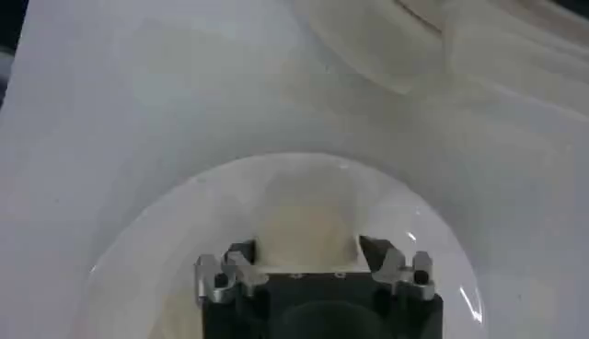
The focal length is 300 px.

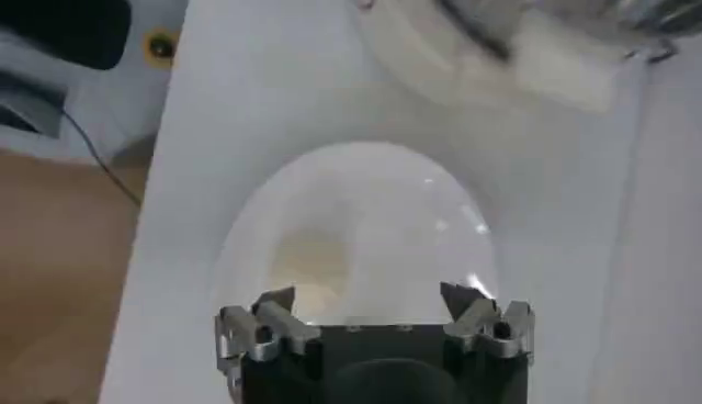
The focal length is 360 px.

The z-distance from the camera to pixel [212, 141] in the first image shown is twenty-two centimetres.
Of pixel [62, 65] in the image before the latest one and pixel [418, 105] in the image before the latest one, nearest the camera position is pixel [62, 65] in the image before the latest one.
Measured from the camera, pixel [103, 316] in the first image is twenty centimetres away.
